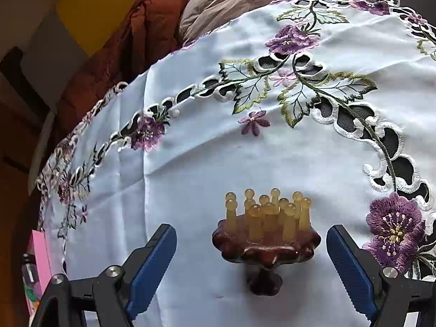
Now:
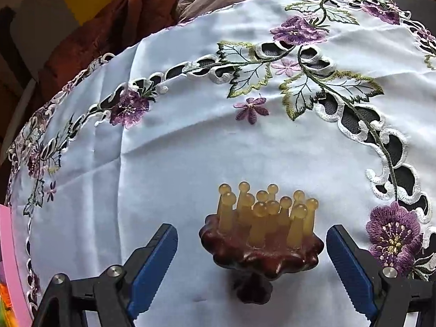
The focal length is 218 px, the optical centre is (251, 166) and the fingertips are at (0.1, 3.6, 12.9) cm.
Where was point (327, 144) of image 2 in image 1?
[323, 147]
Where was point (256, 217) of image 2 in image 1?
[252, 217]
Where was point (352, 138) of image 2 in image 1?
[348, 136]
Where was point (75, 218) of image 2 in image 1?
[107, 236]
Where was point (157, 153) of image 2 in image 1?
[175, 171]
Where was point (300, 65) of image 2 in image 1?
[295, 74]
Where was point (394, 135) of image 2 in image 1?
[389, 127]
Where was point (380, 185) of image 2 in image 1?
[378, 178]
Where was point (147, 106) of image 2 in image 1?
[163, 129]
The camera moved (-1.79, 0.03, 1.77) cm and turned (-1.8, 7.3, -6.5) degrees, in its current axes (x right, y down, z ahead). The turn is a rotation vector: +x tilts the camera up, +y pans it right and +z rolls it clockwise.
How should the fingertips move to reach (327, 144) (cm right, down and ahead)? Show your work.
Match in image 1: (323, 147)
Lens distortion: small
Corrected for the turn = (323, 147) rotated by (1.8, -7.3, 6.5) degrees = (295, 147)
Parallax in x = 295 - 327 = -32 px
Pixels from centre = 295 - 251 = 44 px
Depth = (focal length * move right - pixels from centre * move ahead) / parallax = (218 * (-1.79) - 44 * 1.77) / (-32) = (-390.22 - 77.88) / (-32) = -468.1 / (-32) = 14.6 cm
Right of the camera ~ 5.3 cm
Down from the camera ~ -1.5 cm
Offset = (right, down, depth) - fingertips = (5.3, -1.5, 14.6) - (0.1, 3.6, 12.9) = (5.2, -5.1, 1.7) cm
If I closed now, would that point be between the fingertips? no
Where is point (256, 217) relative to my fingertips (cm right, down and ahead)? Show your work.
Match in image 1: (252, 217)
Lens distortion: small
Corrected for the turn = (252, 217) rotated by (1.8, -7.3, 6.5) degrees = (219, 208)
Parallax in x = 219 - 256 = -37 px
Pixels from centre = 219 - 251 = -32 px
Depth = (focal length * move right - pixels from centre * move ahead) / parallax = (218 * (-1.79) - (-32) * 1.77) / (-37) = (-390.22 - (-56.64)) / (-37) = -333.58 / (-37) = 9.0 cm
Right of the camera = (x - centre x) * depth / focal length = (256 - 251) * 9.0 / 218 = 0.2 cm
Down from the camera = (y - centre y) * depth / focal length = (217 - 166) * 9.0 / 218 = 2.1 cm
Offset = (right, down, depth) - fingertips = (0.2, 2.1, 9.0) - (0.1, 3.6, 12.9) = (0.1, -1.5, -3.9) cm
If I closed now, would that point be between the fingertips? no
